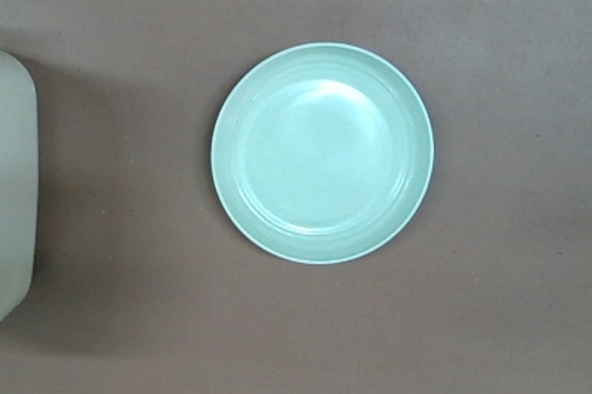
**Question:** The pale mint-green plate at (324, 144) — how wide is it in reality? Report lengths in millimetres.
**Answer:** 200 mm

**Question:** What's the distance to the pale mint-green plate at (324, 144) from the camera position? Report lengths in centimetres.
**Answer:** 53.1 cm

